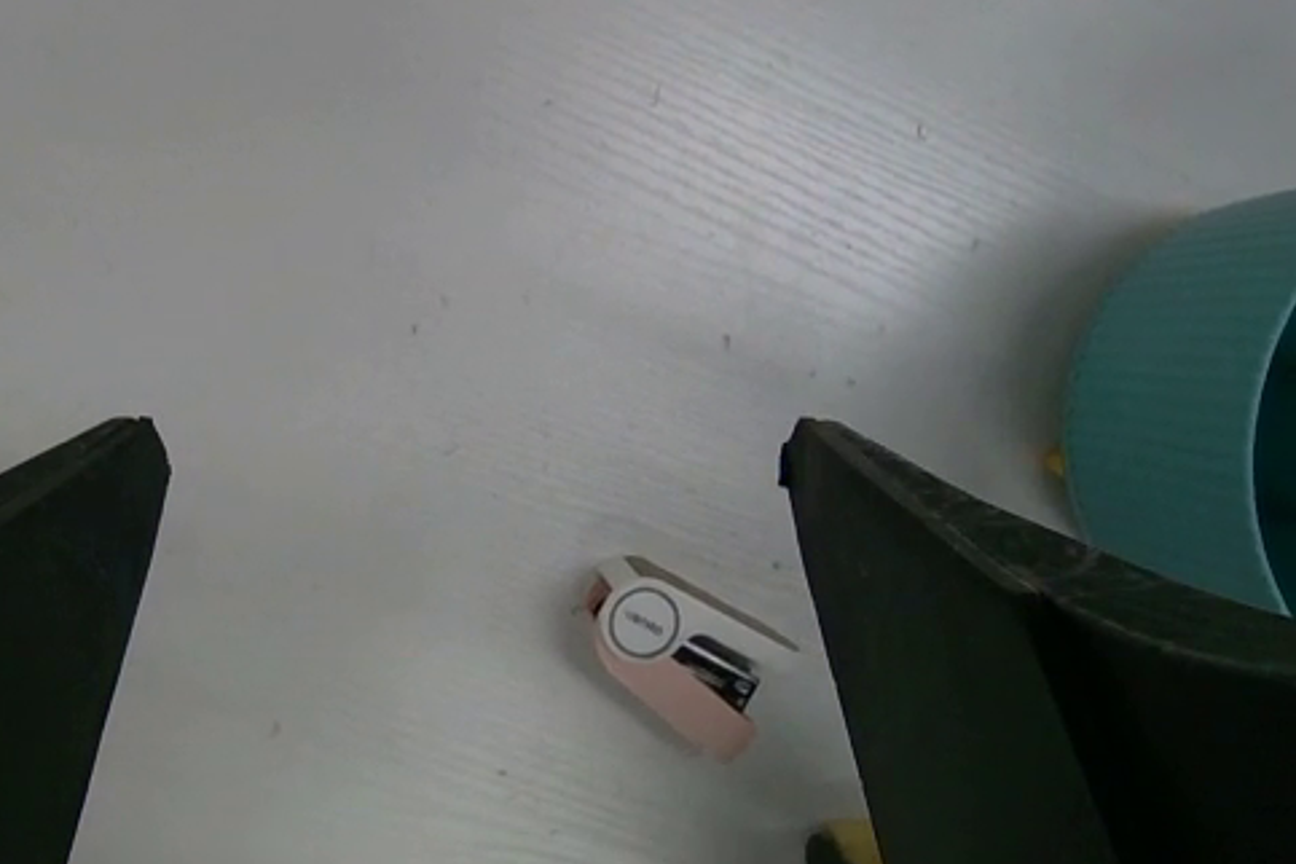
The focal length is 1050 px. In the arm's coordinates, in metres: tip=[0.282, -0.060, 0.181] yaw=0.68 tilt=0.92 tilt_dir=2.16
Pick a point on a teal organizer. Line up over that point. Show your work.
Teal organizer: pixel (1214, 427)
Spot straight below the gripper: (428, 397)
Offset right in the image ~ 0.195 m
Offset up in the image ~ -0.007 m
Image right, in the arm's axes = (cos(yaw), sin(yaw)) = (cos(0.68), sin(0.68)) = (0.778, 0.629)
Image up, in the arm's axes = (-sin(yaw), cos(yaw)) = (-0.629, 0.778)
Move = offset right * image right + offset up * image up = 0.195 * (0.778, 0.629) + (-0.007) * (-0.629, 0.778) = (0.156, 0.117) m
Target = tip + move = (0.282, -0.060) + (0.156, 0.117) = (0.438, 0.057) m
Length of the move = sqrt(0.156**2 + 0.117**2) = 0.195 m
Lined up before moving (within 0.02 m)? 0.195 >= 0.02, so no
